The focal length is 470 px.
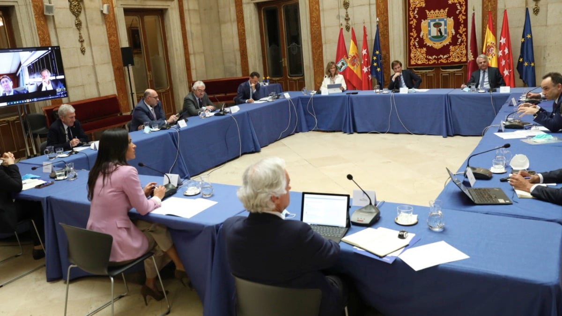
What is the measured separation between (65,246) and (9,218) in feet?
1.65

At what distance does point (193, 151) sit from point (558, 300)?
4666 mm

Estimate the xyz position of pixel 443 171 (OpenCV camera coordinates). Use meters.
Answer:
(1.84, 0.15, 5.34)

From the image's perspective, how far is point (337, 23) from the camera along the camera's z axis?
377 inches

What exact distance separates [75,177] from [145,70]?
21.0 ft

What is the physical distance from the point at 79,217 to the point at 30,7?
18.2 feet

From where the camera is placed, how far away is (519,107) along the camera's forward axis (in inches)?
183

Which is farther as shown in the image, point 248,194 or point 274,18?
point 274,18

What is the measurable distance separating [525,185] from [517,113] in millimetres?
2413

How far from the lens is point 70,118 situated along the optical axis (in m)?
5.21

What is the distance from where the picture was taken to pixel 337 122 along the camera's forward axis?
7.76 meters

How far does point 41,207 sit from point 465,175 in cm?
328

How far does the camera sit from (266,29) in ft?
35.3

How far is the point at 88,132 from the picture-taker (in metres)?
7.94

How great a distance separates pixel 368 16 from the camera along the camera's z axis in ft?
30.1

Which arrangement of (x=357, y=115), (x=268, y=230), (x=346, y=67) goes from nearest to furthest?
(x=268, y=230), (x=357, y=115), (x=346, y=67)

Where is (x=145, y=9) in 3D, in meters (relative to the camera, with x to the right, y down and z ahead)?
(-2.77, -3.04, 9.68)

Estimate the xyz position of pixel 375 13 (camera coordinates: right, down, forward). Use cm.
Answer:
(182, -277, 909)

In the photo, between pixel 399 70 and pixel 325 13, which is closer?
pixel 399 70

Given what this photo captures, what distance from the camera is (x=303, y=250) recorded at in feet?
6.38

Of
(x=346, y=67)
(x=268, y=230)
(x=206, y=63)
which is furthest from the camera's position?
(x=206, y=63)

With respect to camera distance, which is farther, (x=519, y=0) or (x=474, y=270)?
(x=519, y=0)

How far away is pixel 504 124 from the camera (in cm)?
451
